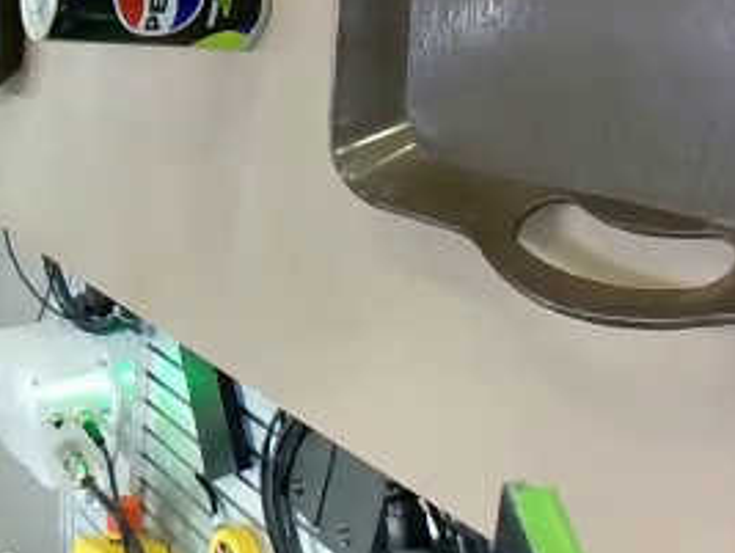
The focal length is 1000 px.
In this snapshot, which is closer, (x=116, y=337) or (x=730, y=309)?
(x=730, y=309)

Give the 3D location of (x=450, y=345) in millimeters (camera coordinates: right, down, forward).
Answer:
(34, 28, 403)

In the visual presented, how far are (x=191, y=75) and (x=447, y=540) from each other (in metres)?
0.314

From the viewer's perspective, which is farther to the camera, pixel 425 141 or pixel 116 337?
pixel 116 337

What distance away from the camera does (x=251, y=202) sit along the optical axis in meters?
0.515

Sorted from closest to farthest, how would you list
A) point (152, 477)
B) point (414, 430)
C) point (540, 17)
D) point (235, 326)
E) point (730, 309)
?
point (730, 309) < point (540, 17) < point (414, 430) < point (235, 326) < point (152, 477)

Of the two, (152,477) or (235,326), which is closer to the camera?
(235,326)

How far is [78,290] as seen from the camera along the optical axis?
3.338 ft

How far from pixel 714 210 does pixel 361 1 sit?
17.3 cm

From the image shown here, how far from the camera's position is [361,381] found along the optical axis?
17.76 inches

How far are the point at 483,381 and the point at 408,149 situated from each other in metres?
0.097

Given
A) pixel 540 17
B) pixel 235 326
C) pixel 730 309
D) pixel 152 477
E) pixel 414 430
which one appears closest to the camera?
pixel 730 309

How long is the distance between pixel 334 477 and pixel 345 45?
1.274ft

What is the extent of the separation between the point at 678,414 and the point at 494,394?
8.7cm

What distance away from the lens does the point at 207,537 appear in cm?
90.0

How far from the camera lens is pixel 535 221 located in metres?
0.346

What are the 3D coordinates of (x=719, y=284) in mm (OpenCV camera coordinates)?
(103, 3, 280)

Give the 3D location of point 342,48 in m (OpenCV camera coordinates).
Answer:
(-0.009, -0.092, 0.399)

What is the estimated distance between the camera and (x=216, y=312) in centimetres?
55.7

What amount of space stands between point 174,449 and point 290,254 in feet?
1.648

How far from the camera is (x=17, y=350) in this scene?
3.233 ft

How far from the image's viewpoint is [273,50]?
48.8 cm

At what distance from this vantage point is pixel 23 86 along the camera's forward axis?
809mm
